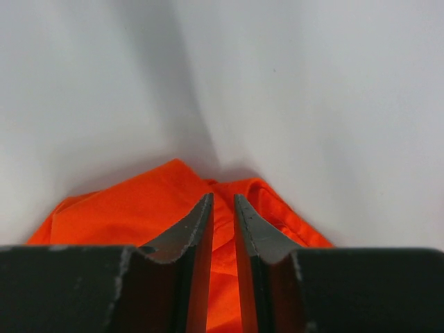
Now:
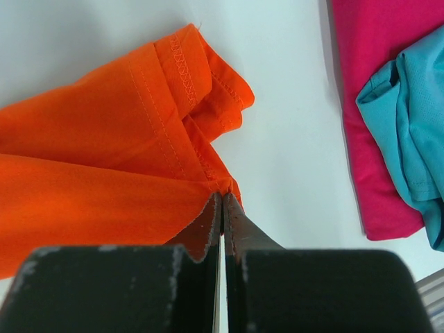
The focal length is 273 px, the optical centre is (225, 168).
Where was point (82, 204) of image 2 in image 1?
out of view
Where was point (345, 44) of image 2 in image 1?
out of view
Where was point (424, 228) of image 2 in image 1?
out of view
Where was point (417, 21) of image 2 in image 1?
out of view
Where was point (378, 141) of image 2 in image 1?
out of view
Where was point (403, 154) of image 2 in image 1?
out of view
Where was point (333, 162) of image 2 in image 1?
out of view
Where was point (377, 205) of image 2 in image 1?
out of view
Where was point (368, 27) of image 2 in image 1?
out of view
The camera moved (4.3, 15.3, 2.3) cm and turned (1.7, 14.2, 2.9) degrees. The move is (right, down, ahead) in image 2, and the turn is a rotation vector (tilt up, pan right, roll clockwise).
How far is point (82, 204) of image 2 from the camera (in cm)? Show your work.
Same point in image 1: out of view, so can't triangulate
Depth by eye ≈ 17.8 cm
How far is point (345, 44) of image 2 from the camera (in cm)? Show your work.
Same point in image 1: out of view, so can't triangulate
Depth by eye ≈ 20.4 cm
